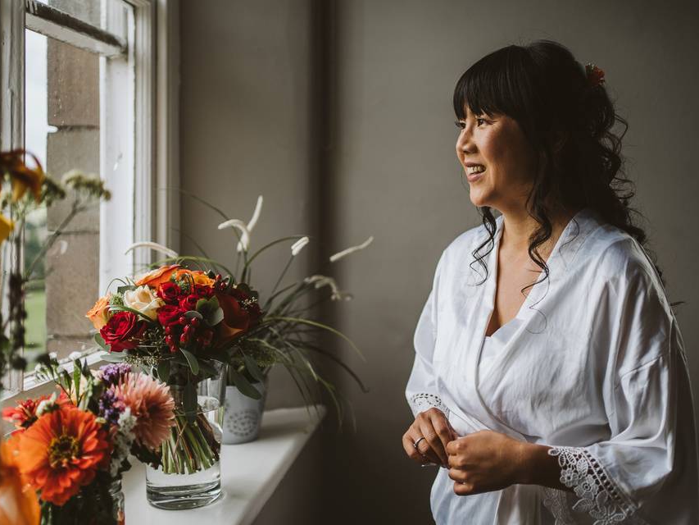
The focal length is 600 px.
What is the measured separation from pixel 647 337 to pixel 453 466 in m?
0.40

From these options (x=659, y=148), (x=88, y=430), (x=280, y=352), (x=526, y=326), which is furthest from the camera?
(x=659, y=148)

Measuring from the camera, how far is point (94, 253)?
1523 millimetres

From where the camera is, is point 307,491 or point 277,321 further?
point 307,491

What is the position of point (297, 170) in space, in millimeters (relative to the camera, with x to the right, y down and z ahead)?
(-158, -277, 1815)

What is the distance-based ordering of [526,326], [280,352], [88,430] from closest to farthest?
[88,430]
[526,326]
[280,352]

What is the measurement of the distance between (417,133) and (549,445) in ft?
3.42

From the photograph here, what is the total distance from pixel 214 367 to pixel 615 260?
744 mm

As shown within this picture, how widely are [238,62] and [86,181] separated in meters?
1.16

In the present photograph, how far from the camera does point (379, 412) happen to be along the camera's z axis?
6.25 feet

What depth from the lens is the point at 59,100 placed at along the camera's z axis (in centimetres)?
131

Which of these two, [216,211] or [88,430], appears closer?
[88,430]

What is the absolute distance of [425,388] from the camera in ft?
4.59

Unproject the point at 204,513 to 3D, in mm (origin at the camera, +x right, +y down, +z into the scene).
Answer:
(-278, 481, 1158)

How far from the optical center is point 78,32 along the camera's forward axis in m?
1.34

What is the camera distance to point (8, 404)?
1110 mm

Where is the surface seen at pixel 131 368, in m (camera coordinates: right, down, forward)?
(-0.37, 0.18, 1.02)

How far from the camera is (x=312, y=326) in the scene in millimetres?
1917

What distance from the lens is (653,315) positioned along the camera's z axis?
3.39 ft

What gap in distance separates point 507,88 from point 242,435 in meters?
1.08

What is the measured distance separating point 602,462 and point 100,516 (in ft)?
2.56

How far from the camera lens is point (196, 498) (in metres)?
1.17

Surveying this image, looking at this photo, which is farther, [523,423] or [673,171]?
[673,171]
